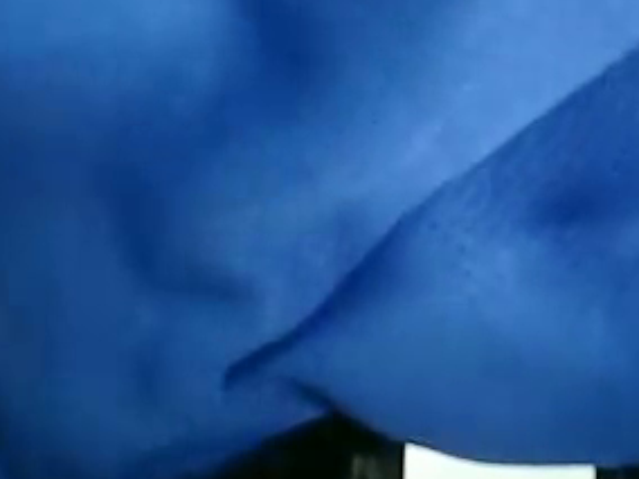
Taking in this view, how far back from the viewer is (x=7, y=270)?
0.368 ft

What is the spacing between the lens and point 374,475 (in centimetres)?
11.6

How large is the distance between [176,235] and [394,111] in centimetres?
2.6

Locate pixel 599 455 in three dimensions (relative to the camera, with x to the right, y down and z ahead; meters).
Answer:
(0.032, 0.025, 0.112)

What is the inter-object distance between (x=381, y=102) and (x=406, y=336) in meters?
0.03

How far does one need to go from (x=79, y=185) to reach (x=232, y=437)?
0.03 meters

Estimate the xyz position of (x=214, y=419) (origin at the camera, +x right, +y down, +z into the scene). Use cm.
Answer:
(-1.2, 2.0, 11.5)

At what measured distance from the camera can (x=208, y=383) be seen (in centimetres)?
11.4

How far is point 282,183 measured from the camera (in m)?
0.10

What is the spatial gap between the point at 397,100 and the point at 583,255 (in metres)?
0.03

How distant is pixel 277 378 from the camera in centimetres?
11.2

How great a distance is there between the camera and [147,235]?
0.11m

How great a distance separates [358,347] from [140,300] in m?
0.02

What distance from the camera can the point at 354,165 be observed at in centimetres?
10.1

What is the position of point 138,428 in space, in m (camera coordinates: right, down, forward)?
(-0.020, 0.021, 0.117)

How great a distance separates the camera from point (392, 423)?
0.11m

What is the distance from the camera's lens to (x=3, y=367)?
117 millimetres

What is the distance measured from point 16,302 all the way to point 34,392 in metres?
0.01
